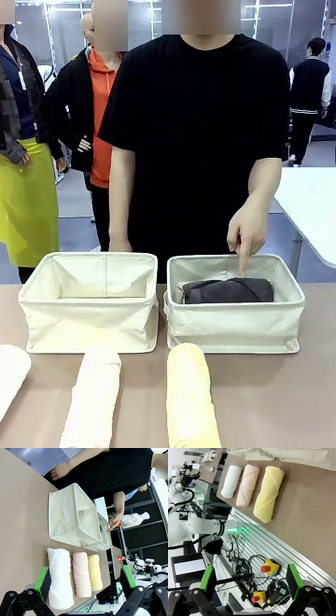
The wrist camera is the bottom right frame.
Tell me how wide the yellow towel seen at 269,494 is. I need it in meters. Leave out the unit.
0.068

